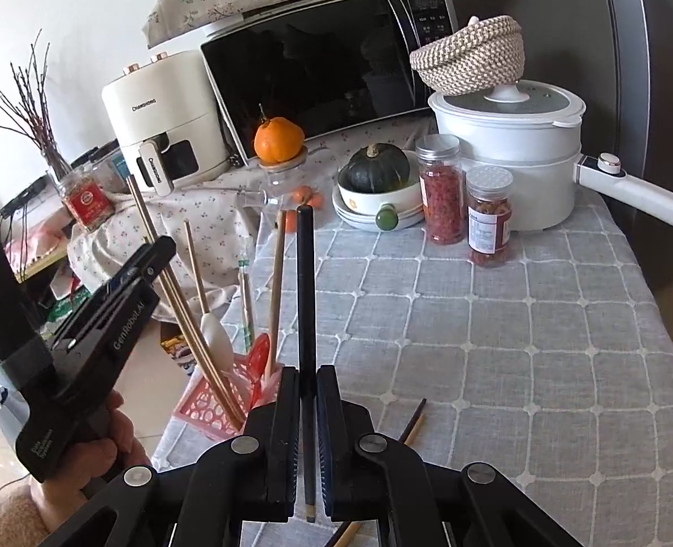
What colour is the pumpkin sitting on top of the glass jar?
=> The pumpkin is orange.
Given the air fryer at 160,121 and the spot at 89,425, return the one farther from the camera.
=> The air fryer at 160,121, by depth.
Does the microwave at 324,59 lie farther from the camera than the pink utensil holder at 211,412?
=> yep
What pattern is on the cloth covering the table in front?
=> It has a grid of pale lines forming squares.
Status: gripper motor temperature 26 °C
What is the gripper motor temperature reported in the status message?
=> The gripper motor temperature is 26 °C.
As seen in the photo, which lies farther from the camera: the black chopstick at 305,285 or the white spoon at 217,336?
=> The white spoon.
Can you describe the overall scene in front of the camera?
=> A table with a cloth over it holds a white electric pot, jars, a squash in a bowl and a basket of chopsticks and utensils. Behind it are a microwave and an air fryer on a cloth-covered surface. Black gripper jaws in the foreground hold a dark stick upright, and a hand at the left holds another black device.
